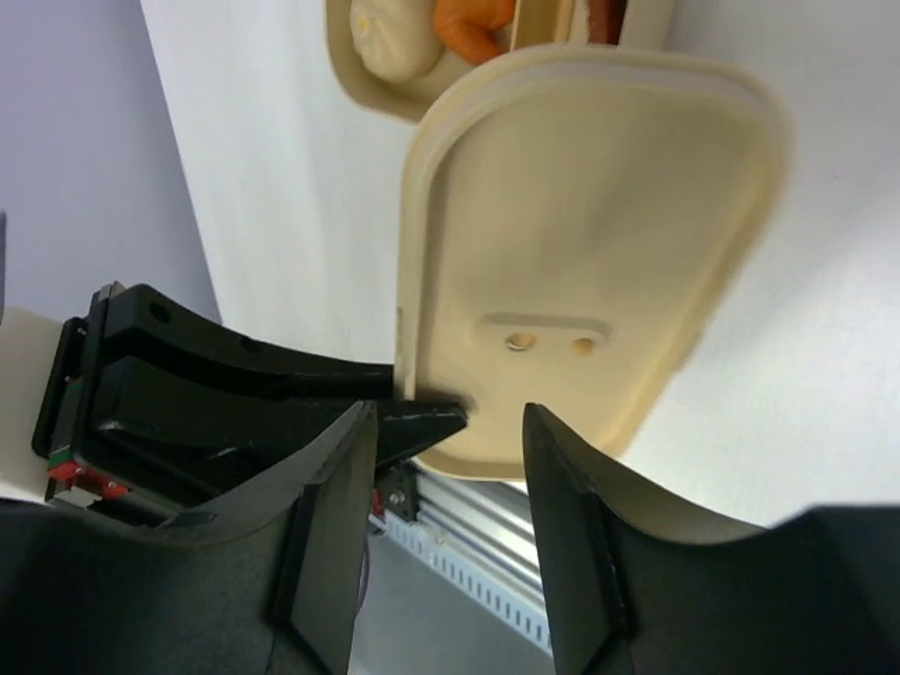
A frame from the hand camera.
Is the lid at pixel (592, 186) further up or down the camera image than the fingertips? up
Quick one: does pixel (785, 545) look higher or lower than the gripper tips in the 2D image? lower
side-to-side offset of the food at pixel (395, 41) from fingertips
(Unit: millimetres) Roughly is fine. left: 28 millimetres
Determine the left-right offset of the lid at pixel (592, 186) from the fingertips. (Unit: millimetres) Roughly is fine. right: 36 millimetres
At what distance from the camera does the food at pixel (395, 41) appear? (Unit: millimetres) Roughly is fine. about 284 millimetres
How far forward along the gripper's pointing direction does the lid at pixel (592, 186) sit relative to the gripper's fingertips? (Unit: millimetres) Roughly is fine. about 37 millimetres
